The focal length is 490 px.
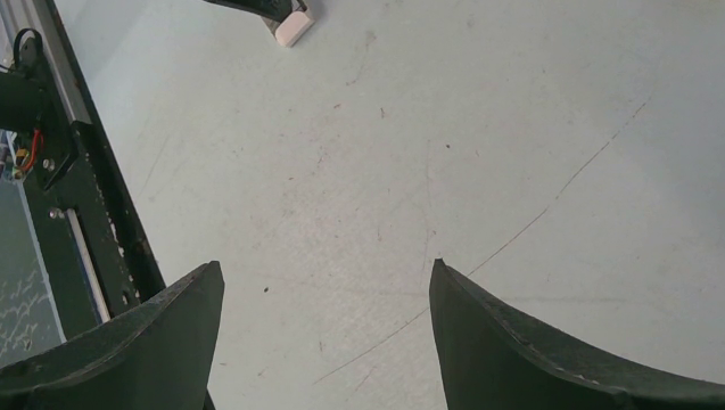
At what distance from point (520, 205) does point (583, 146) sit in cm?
4.5

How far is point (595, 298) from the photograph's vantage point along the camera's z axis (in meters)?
0.258

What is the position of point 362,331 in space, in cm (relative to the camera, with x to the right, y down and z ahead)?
(0.0, 8.3, 32.1)

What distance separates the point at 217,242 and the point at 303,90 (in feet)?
0.458

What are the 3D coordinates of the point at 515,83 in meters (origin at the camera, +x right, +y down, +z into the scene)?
(0.088, -0.070, 0.293)

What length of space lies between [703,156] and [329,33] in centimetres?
24.5

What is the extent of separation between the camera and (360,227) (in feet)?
1.086

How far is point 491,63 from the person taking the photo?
0.988 ft

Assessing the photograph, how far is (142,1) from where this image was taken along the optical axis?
19.15 inches

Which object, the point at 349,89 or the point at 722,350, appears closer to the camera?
the point at 722,350

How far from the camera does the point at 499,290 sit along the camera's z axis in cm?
28.2

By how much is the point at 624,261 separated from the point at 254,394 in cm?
26.3

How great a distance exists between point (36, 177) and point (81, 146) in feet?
0.271

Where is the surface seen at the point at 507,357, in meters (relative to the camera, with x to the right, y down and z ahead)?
(0.025, 0.027, 0.087)

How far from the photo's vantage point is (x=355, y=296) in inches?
12.86

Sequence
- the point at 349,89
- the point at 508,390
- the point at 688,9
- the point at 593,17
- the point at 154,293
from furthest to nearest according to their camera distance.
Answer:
the point at 154,293 → the point at 349,89 → the point at 593,17 → the point at 688,9 → the point at 508,390

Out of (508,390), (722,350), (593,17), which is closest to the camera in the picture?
(508,390)

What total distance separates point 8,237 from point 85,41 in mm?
253

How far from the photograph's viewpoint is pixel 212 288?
0.135 m

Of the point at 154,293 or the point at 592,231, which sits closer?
the point at 592,231

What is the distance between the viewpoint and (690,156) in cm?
24.7

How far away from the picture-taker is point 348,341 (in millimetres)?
325

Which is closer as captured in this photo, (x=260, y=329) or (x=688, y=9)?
(x=688, y=9)
